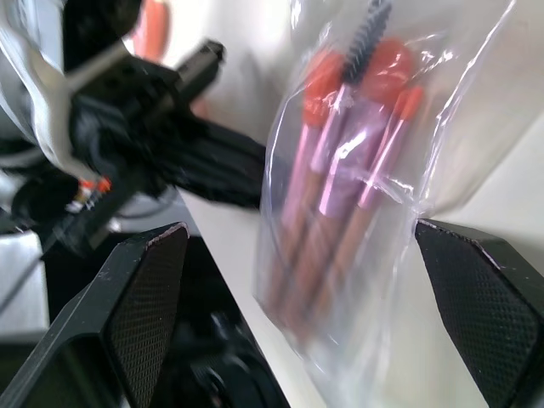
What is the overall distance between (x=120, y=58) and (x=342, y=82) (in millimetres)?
98

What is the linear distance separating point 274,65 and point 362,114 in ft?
0.222

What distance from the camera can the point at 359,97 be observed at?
0.367ft

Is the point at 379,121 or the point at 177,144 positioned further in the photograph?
the point at 177,144

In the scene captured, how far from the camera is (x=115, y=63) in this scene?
143 mm

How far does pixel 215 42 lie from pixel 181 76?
0.033 meters

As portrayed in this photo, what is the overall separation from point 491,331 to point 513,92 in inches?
2.26

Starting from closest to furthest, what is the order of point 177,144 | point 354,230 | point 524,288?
point 524,288
point 354,230
point 177,144

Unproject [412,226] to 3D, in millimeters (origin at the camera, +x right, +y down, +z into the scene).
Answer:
(43, 8, 102)

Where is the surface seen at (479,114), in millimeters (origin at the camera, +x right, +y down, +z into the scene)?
(55, -23, 87)

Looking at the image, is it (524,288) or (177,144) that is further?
(177,144)

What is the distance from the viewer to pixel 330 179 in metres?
0.123

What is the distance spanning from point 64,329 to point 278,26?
0.151 meters

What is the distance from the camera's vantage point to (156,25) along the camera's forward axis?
286 mm

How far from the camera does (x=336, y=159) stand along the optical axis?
120mm

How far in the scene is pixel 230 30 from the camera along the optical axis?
19.2 cm

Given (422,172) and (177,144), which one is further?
(177,144)

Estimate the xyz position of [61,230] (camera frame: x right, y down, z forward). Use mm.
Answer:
(-88, 12, 138)

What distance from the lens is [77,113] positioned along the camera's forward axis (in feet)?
0.449

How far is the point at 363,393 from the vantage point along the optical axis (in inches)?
4.73

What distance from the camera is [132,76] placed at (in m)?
0.138

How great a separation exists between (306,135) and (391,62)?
1.54 inches

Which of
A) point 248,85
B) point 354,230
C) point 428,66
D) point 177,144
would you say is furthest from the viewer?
point 248,85
